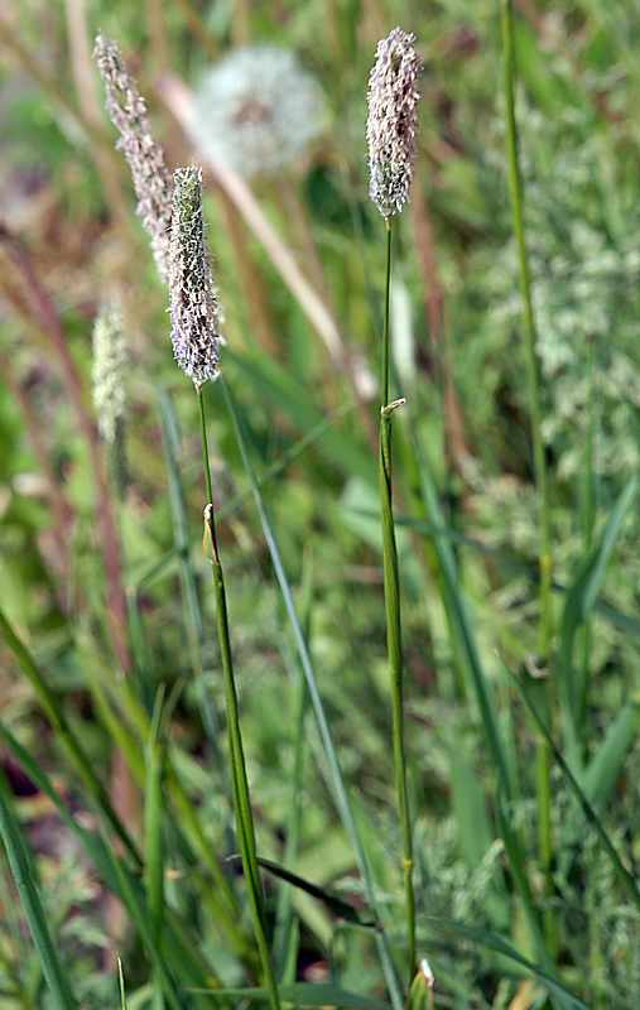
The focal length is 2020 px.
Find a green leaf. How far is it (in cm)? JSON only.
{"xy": [458, 612], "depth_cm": 51.2}
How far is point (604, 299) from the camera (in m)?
0.677
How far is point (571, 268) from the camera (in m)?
0.673
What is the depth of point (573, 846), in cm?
52.1
